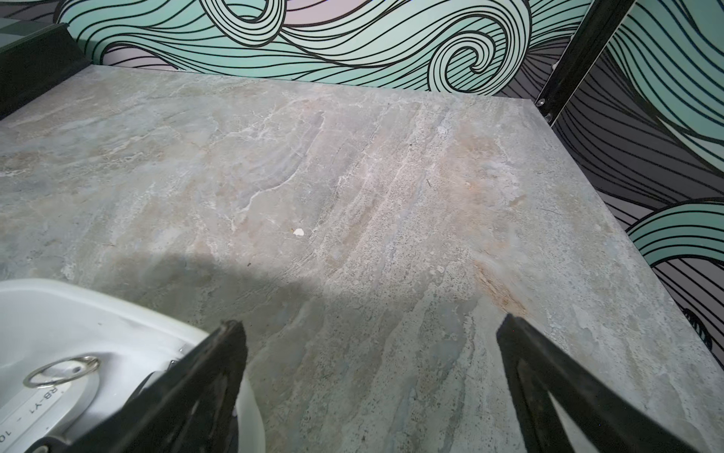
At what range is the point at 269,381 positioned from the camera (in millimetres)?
150

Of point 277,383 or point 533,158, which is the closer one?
point 277,383

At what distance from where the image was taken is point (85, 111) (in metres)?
0.315

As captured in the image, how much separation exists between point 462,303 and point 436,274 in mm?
28

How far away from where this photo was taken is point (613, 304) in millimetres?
208

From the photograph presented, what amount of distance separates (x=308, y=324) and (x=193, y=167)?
0.212 m

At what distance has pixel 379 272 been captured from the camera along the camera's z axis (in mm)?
206

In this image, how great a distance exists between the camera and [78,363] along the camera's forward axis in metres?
0.145

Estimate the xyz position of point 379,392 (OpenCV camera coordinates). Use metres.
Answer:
(0.008, 0.093, 0.152)

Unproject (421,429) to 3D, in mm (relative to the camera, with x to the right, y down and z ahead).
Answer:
(31, 107, 142)

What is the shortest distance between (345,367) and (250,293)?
84 millimetres

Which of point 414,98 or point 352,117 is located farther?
point 414,98

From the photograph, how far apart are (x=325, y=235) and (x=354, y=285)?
0.176ft

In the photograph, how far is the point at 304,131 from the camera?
0.333 metres

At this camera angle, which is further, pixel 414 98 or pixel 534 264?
pixel 414 98

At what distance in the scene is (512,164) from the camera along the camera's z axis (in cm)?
32.4

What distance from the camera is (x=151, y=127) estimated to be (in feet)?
1.006
